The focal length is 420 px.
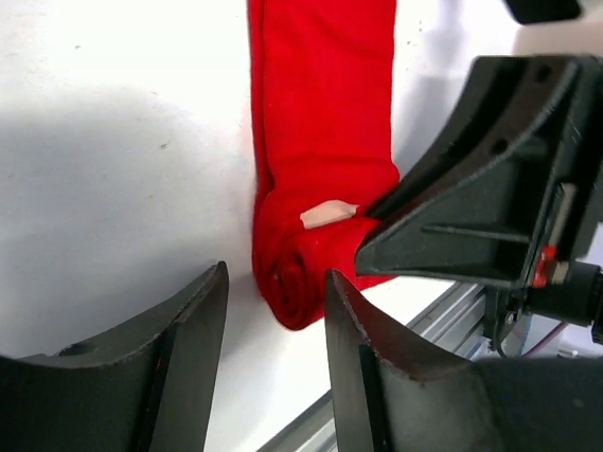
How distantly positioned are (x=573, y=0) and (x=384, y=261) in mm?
137

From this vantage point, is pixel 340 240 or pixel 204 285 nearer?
pixel 204 285

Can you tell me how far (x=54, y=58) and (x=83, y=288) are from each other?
0.063m

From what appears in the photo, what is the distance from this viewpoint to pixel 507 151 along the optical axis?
6.80 inches

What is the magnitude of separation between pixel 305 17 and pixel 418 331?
21.4 centimetres

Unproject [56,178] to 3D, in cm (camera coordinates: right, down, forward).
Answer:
(-6.5, -1.3, 10.8)

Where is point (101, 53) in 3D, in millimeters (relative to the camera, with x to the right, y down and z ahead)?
(-55, -48, 112)

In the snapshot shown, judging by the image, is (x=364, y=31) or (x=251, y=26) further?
(x=364, y=31)

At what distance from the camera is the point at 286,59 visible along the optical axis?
0.158m

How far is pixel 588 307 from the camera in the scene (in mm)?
381

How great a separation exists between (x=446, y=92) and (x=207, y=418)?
0.239m

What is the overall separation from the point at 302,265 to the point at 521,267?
0.349 ft

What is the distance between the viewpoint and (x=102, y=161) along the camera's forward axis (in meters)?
0.116

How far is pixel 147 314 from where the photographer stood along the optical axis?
9.6cm

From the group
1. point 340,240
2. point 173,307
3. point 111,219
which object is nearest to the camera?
point 173,307

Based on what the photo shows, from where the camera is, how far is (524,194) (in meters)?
0.186

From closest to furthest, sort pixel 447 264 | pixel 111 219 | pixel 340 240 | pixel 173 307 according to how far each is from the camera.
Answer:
pixel 173 307, pixel 111 219, pixel 340 240, pixel 447 264

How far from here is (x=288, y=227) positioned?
0.536 feet

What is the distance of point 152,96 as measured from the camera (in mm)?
124

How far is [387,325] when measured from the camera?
0.303 ft

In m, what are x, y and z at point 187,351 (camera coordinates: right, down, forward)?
(-0.026, 0.029, 0.094)

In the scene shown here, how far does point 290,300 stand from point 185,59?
0.092 metres

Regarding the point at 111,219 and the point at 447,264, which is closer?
the point at 111,219
